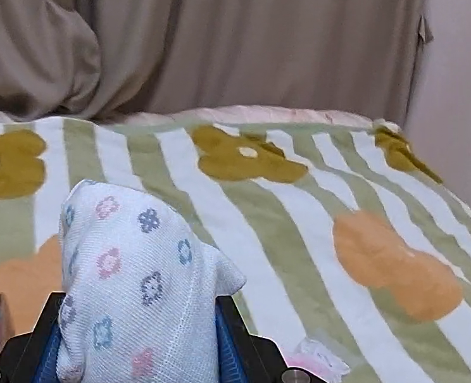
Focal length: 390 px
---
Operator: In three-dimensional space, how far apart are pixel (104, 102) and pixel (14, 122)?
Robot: About 0.242 metres.
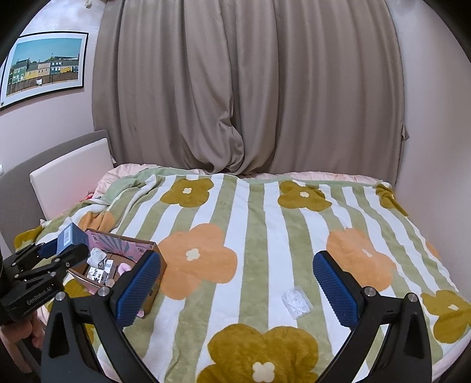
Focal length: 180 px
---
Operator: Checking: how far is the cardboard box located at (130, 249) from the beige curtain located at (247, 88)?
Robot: About 0.916 metres.
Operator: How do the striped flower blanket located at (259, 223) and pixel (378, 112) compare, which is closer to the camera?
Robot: The striped flower blanket located at (259, 223).
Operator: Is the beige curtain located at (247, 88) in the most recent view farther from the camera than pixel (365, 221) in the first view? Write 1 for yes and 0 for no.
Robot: 1
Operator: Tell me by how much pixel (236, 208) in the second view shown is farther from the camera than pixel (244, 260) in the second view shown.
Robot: About 0.241 metres.
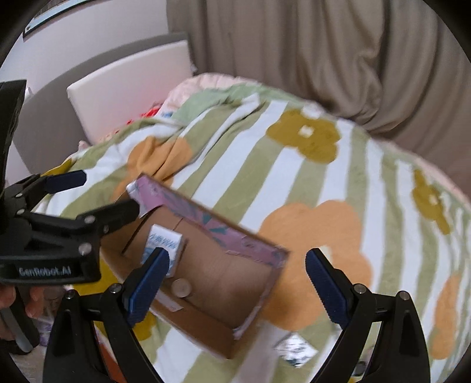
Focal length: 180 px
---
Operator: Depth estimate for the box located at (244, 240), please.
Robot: About 0.261 metres.
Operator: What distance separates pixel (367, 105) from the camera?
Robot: About 0.515 metres.
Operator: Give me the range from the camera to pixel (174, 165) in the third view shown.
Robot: About 0.456 metres.
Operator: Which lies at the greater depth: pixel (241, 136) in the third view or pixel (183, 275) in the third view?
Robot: Pixel (241, 136) in the third view.
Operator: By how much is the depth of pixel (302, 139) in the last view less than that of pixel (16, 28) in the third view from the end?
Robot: 0.252 metres.
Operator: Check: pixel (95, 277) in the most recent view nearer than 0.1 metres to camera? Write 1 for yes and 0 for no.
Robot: 1
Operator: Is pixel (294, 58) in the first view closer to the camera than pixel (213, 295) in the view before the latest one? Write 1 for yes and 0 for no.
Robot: 0
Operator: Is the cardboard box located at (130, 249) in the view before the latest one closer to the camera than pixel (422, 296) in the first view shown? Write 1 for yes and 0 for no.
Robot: 1
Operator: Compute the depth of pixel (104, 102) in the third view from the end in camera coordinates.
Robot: About 0.945 metres.
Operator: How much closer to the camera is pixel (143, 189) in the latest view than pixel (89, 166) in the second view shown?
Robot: 0.540 metres.
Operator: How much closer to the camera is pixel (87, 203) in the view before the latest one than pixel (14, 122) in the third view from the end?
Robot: 0.184 metres.
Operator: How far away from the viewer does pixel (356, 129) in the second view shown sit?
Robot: About 0.863 metres.
